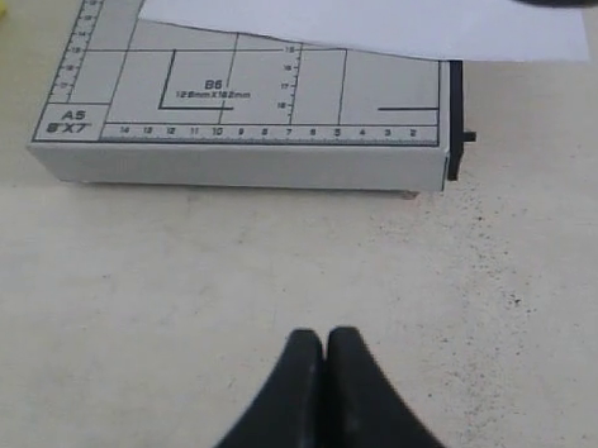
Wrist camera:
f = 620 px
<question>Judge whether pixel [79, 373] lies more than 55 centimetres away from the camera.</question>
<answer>no</answer>
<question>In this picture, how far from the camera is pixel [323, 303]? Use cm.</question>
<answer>25.8</answer>
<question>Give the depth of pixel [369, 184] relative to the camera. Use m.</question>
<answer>0.267</answer>
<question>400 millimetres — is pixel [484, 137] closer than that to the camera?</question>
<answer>yes</answer>
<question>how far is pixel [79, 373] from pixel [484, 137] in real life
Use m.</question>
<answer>0.202</answer>
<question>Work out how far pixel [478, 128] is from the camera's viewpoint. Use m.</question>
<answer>0.284</answer>
